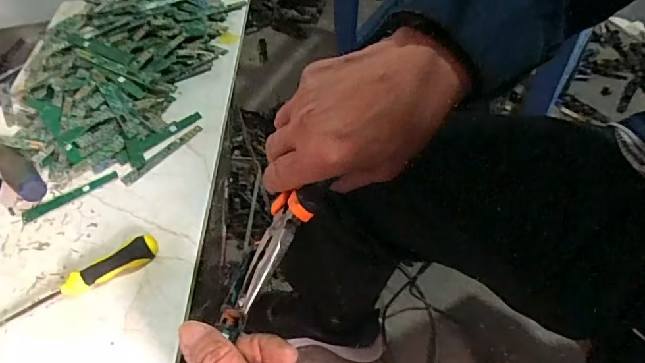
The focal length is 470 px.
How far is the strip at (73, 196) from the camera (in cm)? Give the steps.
Opposite edges: (22, 218), (117, 172)
Physical span ~ 10.7 cm
Span in the image = sqrt((117 - 22)**2 + (218 - 172)**2) = 106 px
Depth = focal length * physical span / span in the image = 470 * 10.7 / 106 = 47.4 cm
